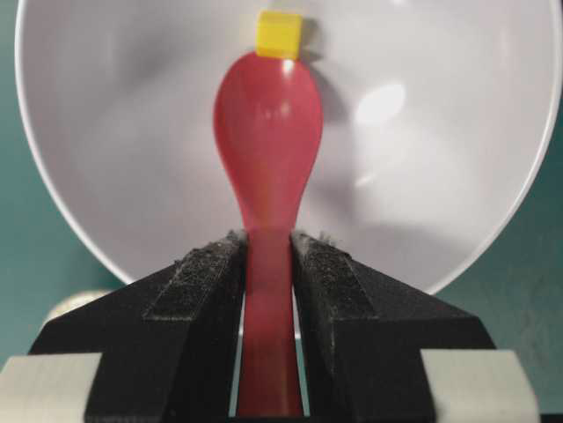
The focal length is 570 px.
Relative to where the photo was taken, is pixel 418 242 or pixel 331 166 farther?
pixel 331 166

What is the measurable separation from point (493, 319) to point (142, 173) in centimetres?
15.6

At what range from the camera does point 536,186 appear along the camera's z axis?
0.733 ft

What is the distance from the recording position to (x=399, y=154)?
0.202m

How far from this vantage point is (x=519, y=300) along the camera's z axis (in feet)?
0.778

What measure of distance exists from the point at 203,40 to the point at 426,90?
0.264 ft

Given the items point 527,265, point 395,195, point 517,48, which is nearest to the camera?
point 517,48

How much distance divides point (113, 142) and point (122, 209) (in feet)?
0.073

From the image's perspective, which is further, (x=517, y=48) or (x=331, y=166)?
(x=331, y=166)

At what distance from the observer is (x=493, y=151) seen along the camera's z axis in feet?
0.565

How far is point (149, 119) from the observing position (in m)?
0.199

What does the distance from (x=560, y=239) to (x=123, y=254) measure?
0.169 metres

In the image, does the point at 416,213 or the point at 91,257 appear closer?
the point at 416,213

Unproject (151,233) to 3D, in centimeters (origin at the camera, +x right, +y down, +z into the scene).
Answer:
(-4.2, 0.5, 18.9)

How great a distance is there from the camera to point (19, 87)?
0.530 ft

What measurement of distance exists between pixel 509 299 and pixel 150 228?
15.0 cm

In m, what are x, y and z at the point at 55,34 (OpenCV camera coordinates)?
(-0.065, -0.054, 0.167)

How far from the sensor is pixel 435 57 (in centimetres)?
19.2

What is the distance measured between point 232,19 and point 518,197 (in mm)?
115

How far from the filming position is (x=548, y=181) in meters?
0.222

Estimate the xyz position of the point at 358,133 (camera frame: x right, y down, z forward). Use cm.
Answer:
(3.0, -3.2, 21.1)

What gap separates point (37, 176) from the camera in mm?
251

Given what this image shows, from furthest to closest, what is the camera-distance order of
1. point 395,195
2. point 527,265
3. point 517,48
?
1. point 527,265
2. point 395,195
3. point 517,48
